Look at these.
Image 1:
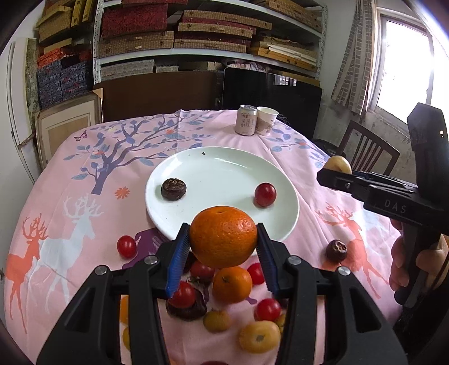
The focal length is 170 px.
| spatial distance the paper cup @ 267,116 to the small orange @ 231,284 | 48.8cm |
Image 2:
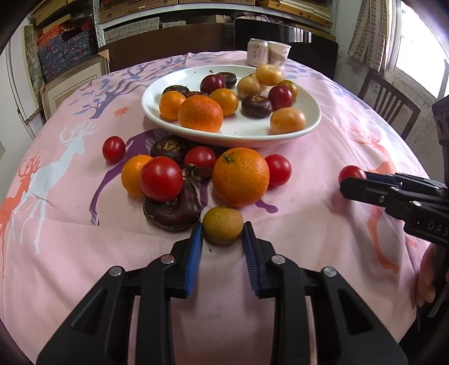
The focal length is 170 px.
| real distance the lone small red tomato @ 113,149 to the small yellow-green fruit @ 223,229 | 14.6cm |
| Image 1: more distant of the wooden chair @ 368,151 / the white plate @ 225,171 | the wooden chair |
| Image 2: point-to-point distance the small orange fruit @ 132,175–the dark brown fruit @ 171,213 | 4.6cm |
